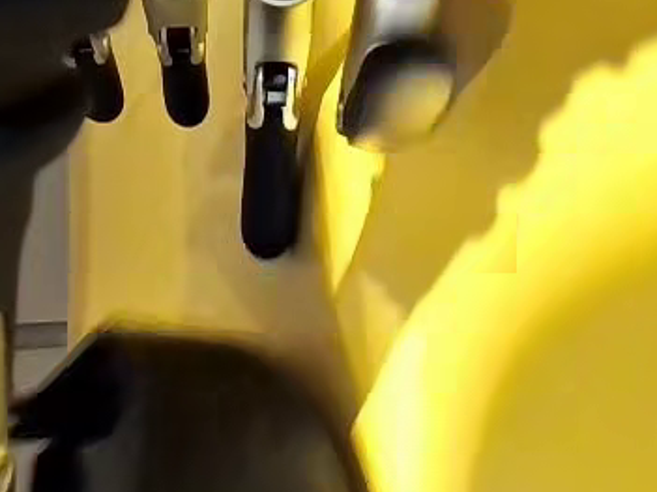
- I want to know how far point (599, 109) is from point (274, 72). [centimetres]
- 7 centimetres
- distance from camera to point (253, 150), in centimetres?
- 14 centimetres
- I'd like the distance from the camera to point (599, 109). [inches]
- 5 inches
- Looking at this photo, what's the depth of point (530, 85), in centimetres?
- 14 centimetres
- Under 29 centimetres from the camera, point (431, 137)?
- yep
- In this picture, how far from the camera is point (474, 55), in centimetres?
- 14 centimetres
